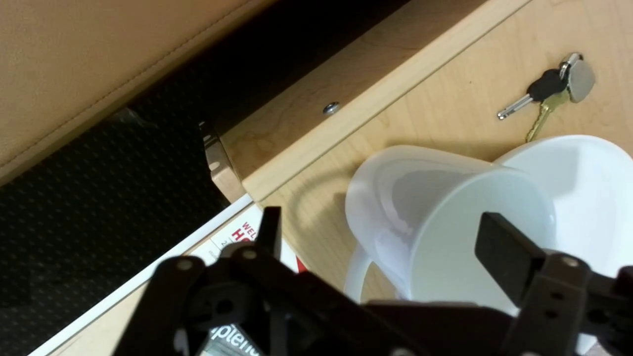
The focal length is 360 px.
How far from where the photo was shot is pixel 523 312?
0.280 ft

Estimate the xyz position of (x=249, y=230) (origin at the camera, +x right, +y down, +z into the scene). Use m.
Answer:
(-0.052, 0.039, 0.282)

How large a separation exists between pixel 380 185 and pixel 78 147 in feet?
2.940

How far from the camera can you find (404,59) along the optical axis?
25.5 centimetres

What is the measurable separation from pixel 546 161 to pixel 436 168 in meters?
0.167

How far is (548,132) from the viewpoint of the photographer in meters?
0.309

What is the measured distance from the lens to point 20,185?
0.853 m

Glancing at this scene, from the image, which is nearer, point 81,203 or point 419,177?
point 419,177

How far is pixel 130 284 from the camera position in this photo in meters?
0.273

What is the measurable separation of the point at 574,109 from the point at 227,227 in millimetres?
306

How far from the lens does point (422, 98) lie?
0.262 metres

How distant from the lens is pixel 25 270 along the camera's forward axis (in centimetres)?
90.8

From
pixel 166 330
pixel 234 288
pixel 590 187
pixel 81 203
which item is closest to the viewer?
pixel 166 330

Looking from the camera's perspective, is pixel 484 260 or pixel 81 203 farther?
pixel 81 203

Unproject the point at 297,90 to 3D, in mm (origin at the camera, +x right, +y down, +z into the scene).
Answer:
(-18, -84, 341)

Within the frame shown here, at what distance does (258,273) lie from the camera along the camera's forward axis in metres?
0.105

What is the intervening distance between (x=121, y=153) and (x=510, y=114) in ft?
2.924

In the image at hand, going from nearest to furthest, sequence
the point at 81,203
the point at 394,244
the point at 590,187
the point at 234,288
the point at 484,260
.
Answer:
the point at 234,288 < the point at 484,260 < the point at 394,244 < the point at 590,187 < the point at 81,203

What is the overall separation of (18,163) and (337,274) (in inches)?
8.94

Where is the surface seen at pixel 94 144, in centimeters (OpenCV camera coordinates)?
(-54.0, -8.7, 88.3)

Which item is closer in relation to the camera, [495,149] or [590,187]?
[495,149]

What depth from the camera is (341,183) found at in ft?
0.858

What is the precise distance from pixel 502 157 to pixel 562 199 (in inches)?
3.64
